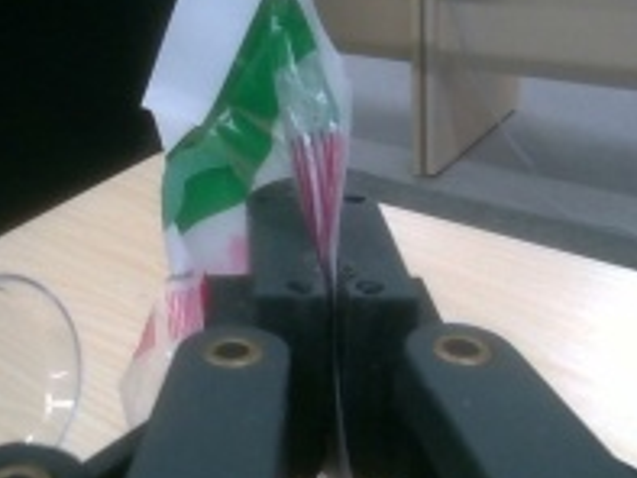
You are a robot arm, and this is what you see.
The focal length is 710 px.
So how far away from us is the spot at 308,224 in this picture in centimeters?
9.6
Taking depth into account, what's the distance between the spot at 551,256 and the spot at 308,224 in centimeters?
47.0
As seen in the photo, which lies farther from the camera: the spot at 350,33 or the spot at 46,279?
spot at 350,33
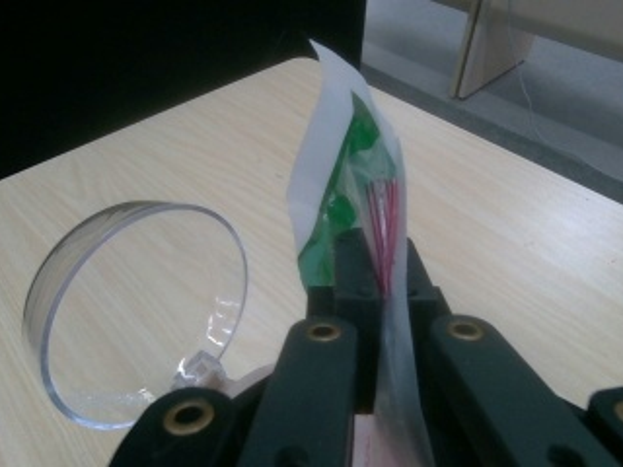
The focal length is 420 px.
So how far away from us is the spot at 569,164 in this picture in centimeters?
143.5
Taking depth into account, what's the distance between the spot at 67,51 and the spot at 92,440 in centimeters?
67.0
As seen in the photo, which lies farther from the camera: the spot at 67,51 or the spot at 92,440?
spot at 67,51
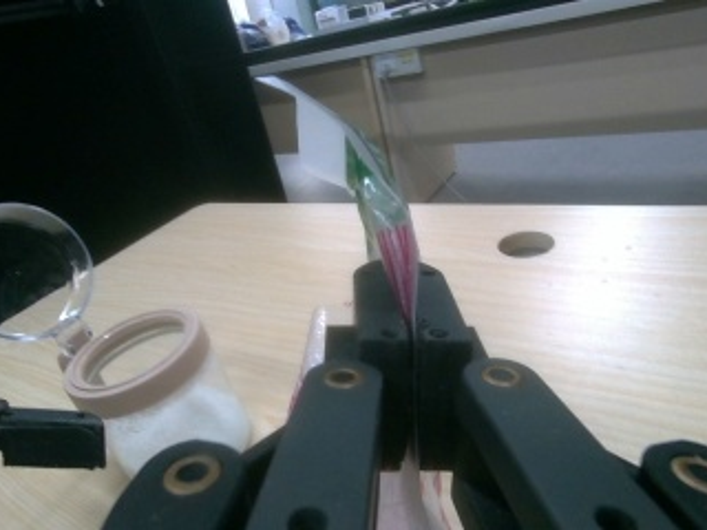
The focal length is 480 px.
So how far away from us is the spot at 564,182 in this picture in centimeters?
198.6
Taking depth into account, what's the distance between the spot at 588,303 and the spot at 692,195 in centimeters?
168.0
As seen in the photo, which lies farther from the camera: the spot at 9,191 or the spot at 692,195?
spot at 692,195
